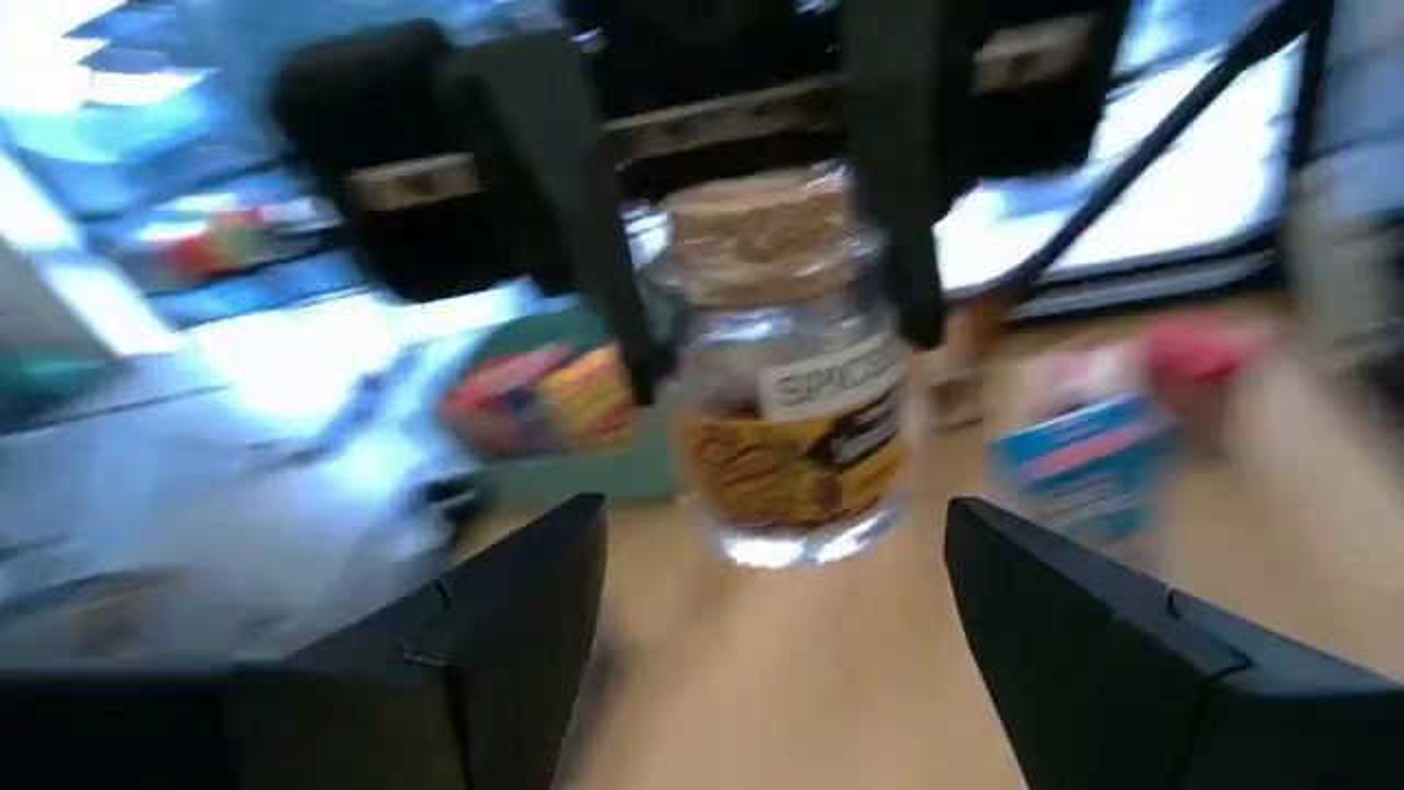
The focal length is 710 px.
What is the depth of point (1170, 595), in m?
0.072
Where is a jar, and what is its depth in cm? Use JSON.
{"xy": [786, 396], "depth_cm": 10.7}
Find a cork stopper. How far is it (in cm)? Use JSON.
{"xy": [773, 242], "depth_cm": 10.4}
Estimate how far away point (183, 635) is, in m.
1.507
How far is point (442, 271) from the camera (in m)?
0.185
